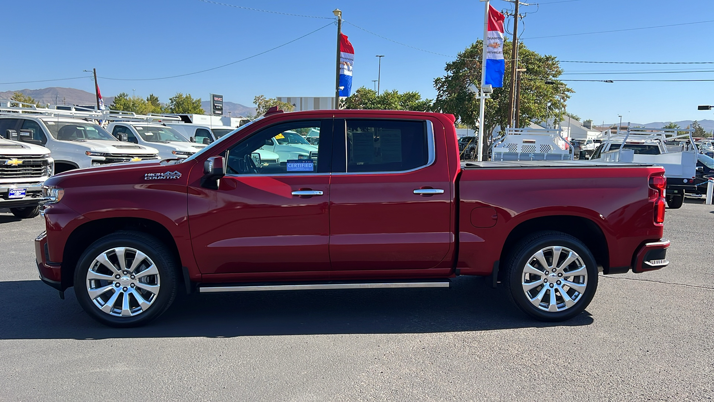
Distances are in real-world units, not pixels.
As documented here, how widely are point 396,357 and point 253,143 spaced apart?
7.18ft

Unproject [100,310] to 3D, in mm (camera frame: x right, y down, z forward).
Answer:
(-2206, 939, 4828)

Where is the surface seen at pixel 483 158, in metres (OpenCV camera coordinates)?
(7.28, -2.43, 32.28)

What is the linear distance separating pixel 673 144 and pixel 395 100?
2135 inches

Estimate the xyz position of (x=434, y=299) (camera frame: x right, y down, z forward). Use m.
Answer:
(0.81, 1.04, 5.88)

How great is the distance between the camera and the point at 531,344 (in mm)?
4590

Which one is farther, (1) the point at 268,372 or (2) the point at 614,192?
(2) the point at 614,192

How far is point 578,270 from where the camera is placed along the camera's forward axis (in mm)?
4992

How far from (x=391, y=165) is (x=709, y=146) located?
34.1m

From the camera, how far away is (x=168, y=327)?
4.94 meters

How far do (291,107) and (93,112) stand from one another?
5043cm

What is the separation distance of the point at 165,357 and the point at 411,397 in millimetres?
1923

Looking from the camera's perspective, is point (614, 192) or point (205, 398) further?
point (614, 192)

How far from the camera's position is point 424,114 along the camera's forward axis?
509 centimetres

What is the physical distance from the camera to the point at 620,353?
14.4 feet

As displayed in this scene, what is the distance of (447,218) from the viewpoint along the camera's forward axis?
487 centimetres

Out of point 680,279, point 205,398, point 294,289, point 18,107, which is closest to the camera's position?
point 205,398

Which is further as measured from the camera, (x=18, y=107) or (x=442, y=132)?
(x=18, y=107)

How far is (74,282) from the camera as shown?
4.76m

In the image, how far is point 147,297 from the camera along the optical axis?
16.1 feet

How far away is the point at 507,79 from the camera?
40.1 metres

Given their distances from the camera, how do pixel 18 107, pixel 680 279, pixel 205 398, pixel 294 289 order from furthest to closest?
pixel 18 107 → pixel 680 279 → pixel 294 289 → pixel 205 398

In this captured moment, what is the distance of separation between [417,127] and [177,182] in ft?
7.05
